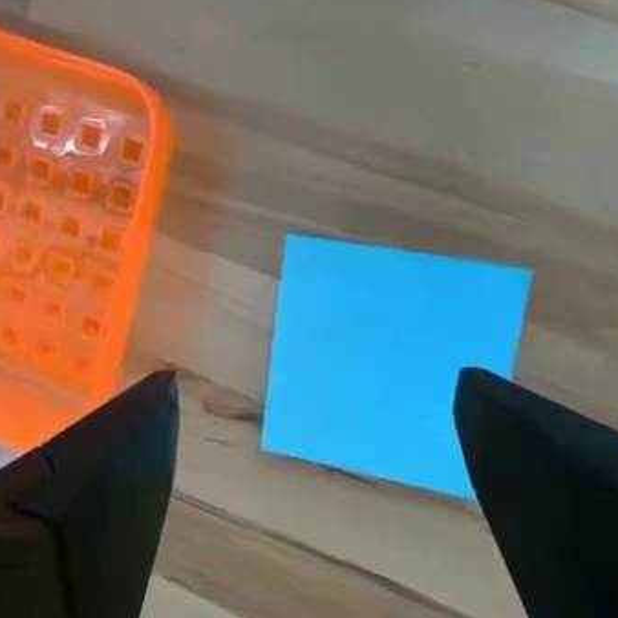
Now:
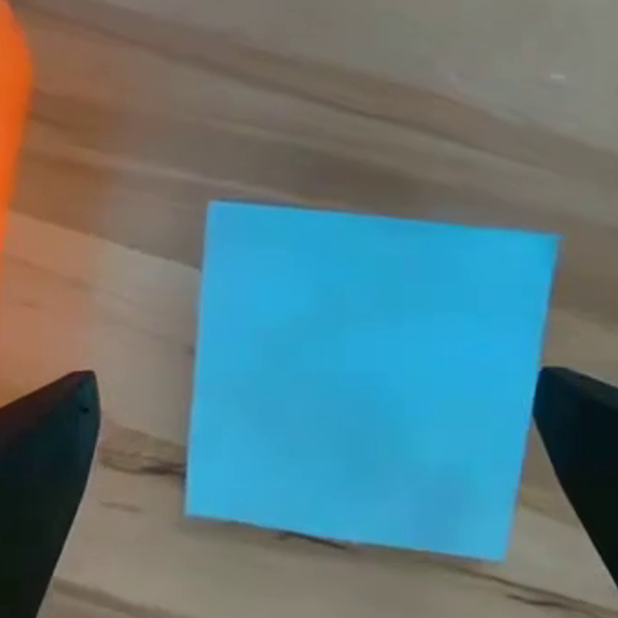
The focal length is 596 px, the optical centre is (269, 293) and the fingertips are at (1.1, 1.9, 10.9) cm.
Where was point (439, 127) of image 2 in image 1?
[452, 189]
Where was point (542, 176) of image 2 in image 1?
[526, 228]
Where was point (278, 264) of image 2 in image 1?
[329, 281]
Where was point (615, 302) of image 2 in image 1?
[577, 321]
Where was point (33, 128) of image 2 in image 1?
[175, 180]
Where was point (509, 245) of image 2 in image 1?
[487, 279]
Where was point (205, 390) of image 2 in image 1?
[280, 366]
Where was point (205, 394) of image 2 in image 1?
[280, 369]
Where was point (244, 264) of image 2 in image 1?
[306, 280]
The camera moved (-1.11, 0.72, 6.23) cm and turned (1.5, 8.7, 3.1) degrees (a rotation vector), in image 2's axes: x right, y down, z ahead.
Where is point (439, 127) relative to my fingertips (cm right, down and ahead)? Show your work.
Match in image 1: (452, 189)
Lens distortion: small
Without the rotation = (452, 189) rotated by (-1.5, -8.7, -3.1) degrees = (351, 201)
Disparity in x = 351 - 439 = -88 px
Pixels from centre = 351 - 269 = 82 px
Depth = (focal length * move right - pixels from centre * move ahead) / disparity = (596 * (-1.11) - 82 * 6.23) / (-88) = (-661.56 - 510.86) / (-88) = -1172.42 / (-88) = 13.3 cm
Right of the camera = (x - centre x) * depth / focal length = (439 - 269) * 13.3 / 596 = 3.8 cm
Down from the camera = (y - centre y) * depth / focal length = (127 - 293) * 13.3 / 596 = -3.7 cm
Offset = (right, down, depth) - fingertips = (3.8, -3.7, 13.3) - (1.1, 1.9, 10.9) = (2.7, -5.6, 2.4) cm
If I closed now, would that point be between the fingertips? no
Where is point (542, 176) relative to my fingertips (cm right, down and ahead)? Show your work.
Match in image 1: (526, 228)
Lens distortion: small
Without the rotation = (526, 228) rotated by (-1.5, -8.7, -3.1) degrees = (421, 236)
Disparity in x = 421 - 542 = -121 px
Pixels from centre = 421 - 269 = 152 px
Depth = (focal length * move right - pixels from centre * move ahead) / disparity = (596 * (-1.11) - 152 * 6.23) / (-121) = (-661.56 - 946.96) / (-121) = -1608.52 / (-121) = 13.3 cm
Right of the camera = (x - centre x) * depth / focal length = (542 - 269) * 13.3 / 596 = 6.1 cm
Down from the camera = (y - centre y) * depth / focal length = (176 - 293) * 13.3 / 596 = -2.6 cm
Offset = (right, down, depth) - fingertips = (6.1, -2.6, 13.3) - (1.1, 1.9, 10.9) = (5.0, -4.5, 2.4) cm
If I closed now, would that point be between the fingertips? no
